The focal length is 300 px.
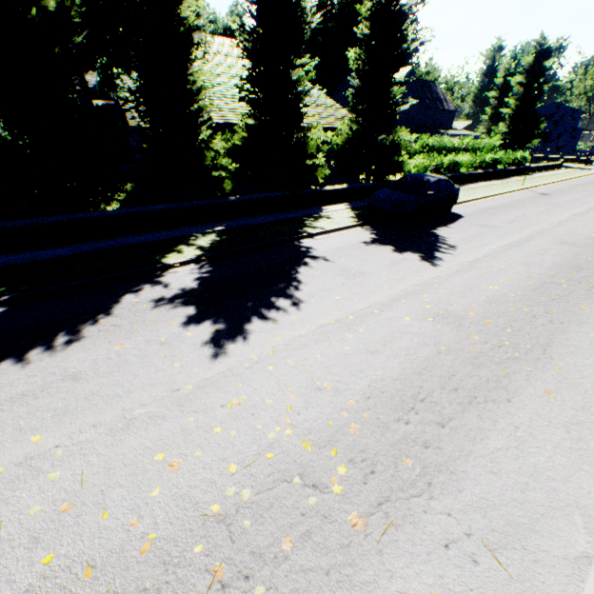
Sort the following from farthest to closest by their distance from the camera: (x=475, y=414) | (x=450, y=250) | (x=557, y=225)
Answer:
(x=557, y=225), (x=450, y=250), (x=475, y=414)

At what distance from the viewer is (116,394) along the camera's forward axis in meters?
4.11

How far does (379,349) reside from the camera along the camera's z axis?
5.07m

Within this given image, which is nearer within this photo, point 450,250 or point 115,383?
point 115,383

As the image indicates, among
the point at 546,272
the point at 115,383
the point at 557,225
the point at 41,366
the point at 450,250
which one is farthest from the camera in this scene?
the point at 557,225

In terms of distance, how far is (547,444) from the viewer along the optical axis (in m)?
3.58

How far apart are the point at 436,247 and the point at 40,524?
1048 centimetres

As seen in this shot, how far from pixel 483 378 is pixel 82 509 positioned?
513 centimetres

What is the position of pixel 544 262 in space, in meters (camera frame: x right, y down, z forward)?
(7.19, -1.01, 8.81)

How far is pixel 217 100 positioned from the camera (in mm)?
14786

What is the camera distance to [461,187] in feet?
68.9

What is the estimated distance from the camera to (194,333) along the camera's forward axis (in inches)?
212

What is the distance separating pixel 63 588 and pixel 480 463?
3988mm

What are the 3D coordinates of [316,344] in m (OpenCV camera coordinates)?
(0.33, 0.80, 5.18)

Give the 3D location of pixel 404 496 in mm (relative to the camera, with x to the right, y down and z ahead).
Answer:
(1068, 1989, 3030)

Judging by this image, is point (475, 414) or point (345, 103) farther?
point (345, 103)

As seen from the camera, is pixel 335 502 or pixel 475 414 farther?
pixel 475 414

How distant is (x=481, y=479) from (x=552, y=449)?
109 cm

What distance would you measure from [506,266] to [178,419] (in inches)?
356

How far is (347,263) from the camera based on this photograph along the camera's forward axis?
844 cm

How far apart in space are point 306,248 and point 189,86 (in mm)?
7369

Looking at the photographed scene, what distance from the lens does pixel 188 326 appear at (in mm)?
5579

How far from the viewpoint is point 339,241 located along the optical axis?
10.2m
